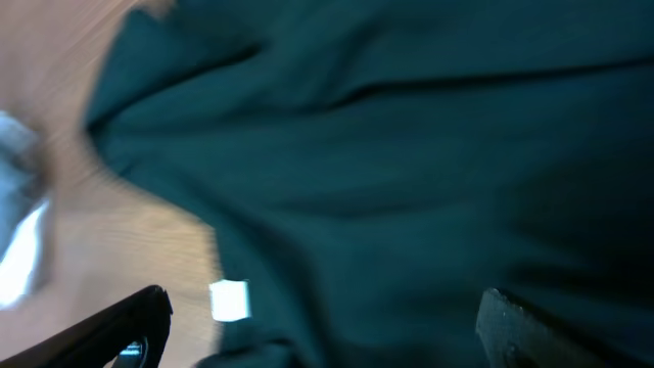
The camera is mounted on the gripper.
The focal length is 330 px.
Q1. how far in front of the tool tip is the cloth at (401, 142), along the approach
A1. Around 9.0 cm forward.

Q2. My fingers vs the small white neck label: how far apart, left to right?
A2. Looks like 7.1 cm to the left.

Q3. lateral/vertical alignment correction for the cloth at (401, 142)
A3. Move 3.8 cm to the right and 2.0 cm up to align with the cloth at (401, 142).

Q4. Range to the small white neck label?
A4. Looks like 24.7 cm.

